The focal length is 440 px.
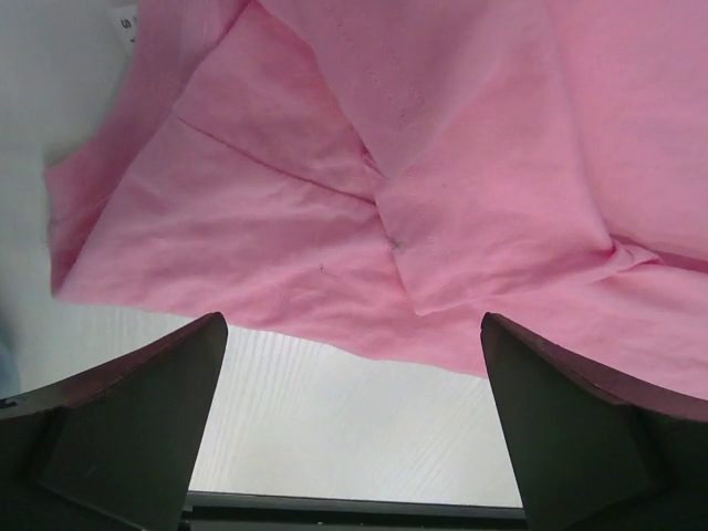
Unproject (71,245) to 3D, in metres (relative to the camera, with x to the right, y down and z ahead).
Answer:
(-0.116, -0.011, 0.175)

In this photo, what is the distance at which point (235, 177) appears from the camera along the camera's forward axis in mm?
166

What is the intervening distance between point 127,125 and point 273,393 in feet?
0.51

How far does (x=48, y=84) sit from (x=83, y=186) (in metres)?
0.04

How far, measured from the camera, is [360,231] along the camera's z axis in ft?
0.62

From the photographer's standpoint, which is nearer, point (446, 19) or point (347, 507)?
point (446, 19)

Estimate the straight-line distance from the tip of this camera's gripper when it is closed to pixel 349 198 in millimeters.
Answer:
55

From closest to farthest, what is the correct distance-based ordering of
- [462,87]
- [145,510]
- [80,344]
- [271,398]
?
[145,510], [462,87], [80,344], [271,398]

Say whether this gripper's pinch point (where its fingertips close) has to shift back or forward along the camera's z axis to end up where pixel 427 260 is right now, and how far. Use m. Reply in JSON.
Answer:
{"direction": "forward", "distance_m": 0.053}

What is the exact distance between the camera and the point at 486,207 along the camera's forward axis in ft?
0.62

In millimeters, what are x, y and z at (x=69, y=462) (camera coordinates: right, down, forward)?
(-47, 31, 69)

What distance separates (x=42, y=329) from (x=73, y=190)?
0.08 metres

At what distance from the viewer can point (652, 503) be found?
6.5cm

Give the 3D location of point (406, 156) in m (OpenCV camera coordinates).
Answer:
(0.019, -0.045, 0.170)

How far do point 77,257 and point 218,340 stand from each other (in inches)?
3.19

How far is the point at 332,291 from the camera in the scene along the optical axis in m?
0.21

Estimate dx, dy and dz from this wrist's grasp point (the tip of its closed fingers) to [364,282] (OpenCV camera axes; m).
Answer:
(0.005, -0.012, 0.056)

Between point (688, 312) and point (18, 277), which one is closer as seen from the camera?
point (18, 277)

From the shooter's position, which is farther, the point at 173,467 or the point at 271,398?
the point at 271,398

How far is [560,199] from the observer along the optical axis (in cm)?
19.2

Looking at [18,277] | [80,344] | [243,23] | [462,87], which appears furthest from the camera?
[80,344]

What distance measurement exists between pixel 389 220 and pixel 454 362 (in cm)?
10.3

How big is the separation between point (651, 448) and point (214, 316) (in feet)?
0.39

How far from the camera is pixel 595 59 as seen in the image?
0.517 feet

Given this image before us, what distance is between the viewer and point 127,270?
0.18m

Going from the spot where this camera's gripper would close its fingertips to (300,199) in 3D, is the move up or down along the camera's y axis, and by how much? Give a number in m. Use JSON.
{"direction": "up", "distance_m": 0.046}

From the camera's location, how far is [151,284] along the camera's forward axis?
0.606 ft
